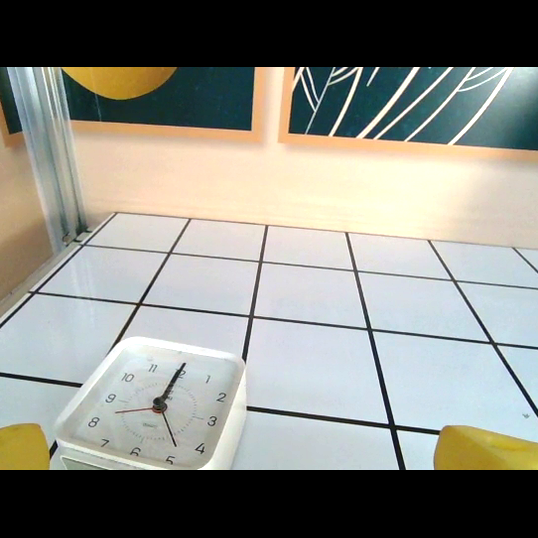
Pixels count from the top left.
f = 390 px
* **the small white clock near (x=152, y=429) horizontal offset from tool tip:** Left by 4.3 cm
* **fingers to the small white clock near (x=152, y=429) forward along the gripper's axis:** 7.7 cm
